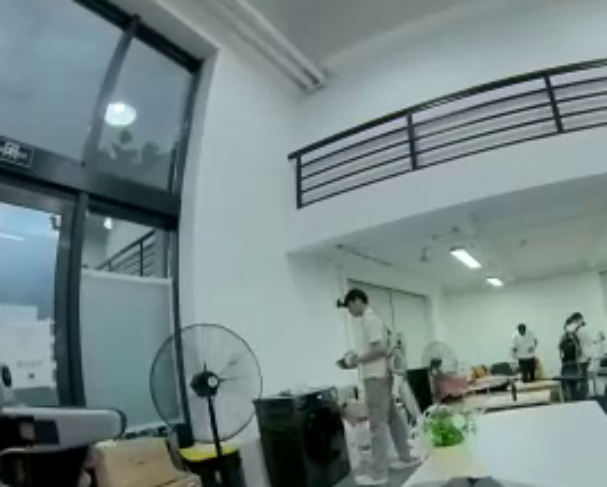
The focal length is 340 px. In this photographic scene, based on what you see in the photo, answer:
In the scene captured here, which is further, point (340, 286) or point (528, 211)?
point (340, 286)

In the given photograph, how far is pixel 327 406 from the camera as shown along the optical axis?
2.924 meters

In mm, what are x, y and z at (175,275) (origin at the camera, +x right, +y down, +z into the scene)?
(-1225, 271, 3511)

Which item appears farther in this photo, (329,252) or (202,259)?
(329,252)

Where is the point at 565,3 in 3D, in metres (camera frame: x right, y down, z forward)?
(2.590, -3.045, 2.882)

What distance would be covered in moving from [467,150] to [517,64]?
1.171m

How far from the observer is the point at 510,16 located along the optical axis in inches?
129.53

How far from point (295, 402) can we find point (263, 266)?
1.609 m

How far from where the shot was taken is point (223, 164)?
388.1cm

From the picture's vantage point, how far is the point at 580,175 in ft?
7.259

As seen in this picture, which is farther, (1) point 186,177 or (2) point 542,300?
(2) point 542,300

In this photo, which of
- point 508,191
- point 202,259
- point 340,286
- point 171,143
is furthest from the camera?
point 340,286

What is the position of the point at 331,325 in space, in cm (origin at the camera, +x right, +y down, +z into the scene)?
(32.6, 103.6, 443.9)

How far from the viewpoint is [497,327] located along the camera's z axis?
15.576ft

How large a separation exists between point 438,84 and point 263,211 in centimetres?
241.8

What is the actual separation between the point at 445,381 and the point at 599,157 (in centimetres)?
400.4

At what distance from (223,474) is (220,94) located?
12.111 feet

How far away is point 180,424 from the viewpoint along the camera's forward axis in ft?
10.172

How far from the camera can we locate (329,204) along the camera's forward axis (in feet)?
13.048

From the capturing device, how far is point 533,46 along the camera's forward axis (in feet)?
9.838

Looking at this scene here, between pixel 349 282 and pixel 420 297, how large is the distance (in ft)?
6.145

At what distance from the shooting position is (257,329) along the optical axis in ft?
11.791

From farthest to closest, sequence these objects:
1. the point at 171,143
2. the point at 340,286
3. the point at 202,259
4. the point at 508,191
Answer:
the point at 340,286
the point at 171,143
the point at 202,259
the point at 508,191
